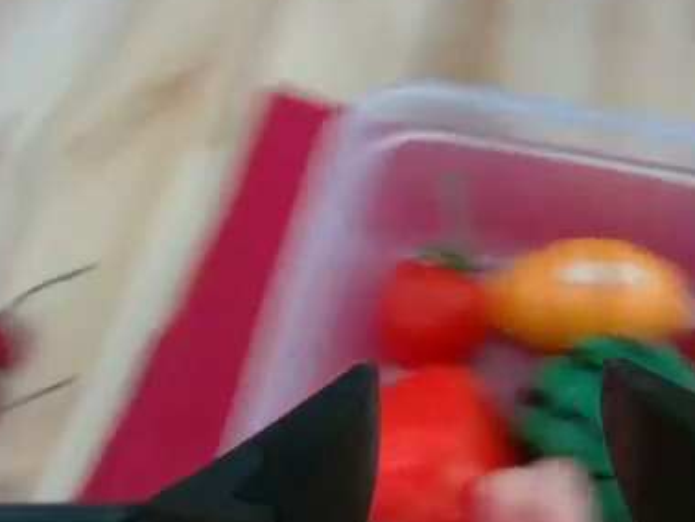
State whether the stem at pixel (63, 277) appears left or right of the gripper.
left
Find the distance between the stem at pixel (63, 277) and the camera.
approximately 242 mm
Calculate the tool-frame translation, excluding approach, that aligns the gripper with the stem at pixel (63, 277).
left 161 mm, down 25 mm
